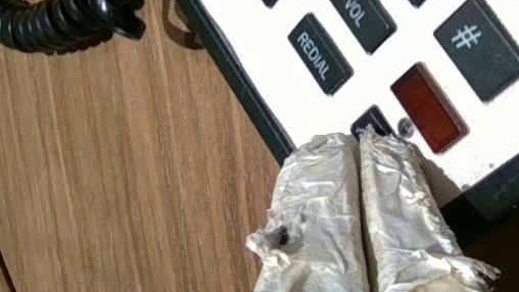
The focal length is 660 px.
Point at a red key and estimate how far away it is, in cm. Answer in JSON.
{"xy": [428, 106], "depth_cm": 11.3}
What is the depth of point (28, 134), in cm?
24.1
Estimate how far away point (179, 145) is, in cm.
19.9
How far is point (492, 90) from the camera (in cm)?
10.6
